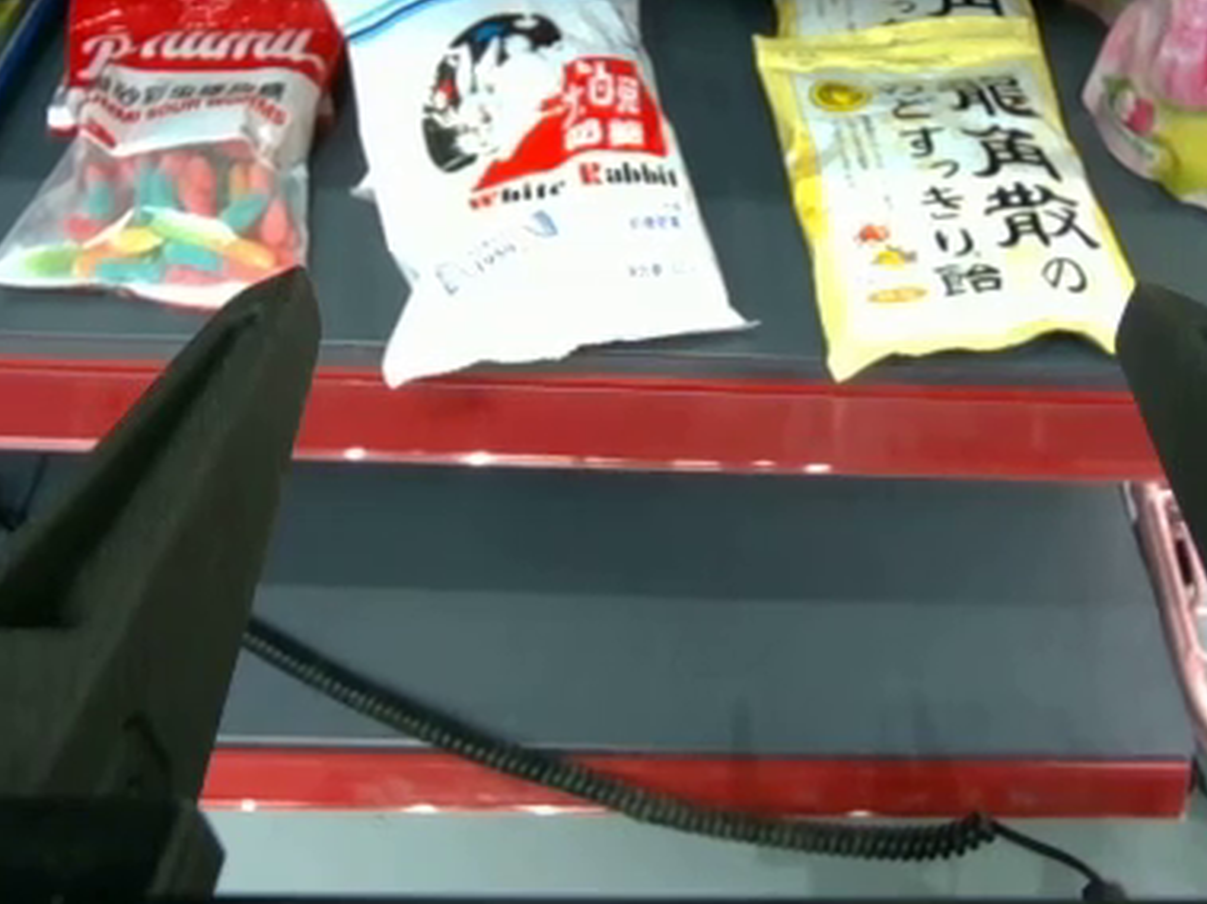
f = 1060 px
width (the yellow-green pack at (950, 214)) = 103 mm
